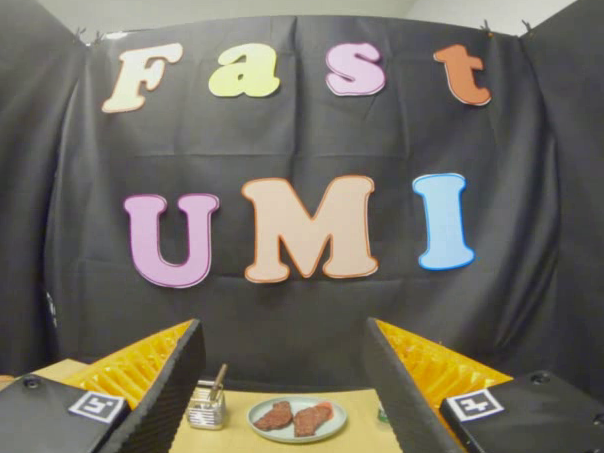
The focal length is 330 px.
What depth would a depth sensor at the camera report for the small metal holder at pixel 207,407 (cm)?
55.0 cm
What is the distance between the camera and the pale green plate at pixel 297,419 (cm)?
58.0 cm
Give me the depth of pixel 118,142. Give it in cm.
94.4 cm
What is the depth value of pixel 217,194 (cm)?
89.7 cm
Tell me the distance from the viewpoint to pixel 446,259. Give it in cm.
81.6 cm
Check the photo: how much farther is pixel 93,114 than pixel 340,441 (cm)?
45.2 cm
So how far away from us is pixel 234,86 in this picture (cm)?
93.5 cm
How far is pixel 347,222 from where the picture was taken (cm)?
85.7 cm
